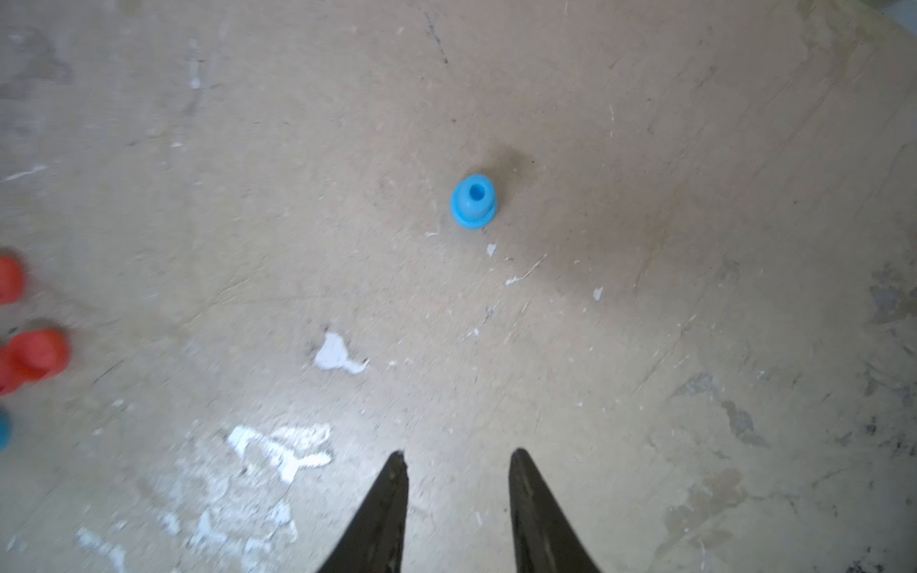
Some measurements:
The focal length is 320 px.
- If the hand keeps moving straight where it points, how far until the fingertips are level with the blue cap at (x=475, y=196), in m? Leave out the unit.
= 0.101
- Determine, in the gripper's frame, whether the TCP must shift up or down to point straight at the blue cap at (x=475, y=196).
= up
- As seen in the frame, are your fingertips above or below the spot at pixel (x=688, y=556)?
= above
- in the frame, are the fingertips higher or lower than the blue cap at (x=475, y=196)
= lower
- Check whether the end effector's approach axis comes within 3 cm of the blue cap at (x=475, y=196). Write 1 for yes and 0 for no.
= 0
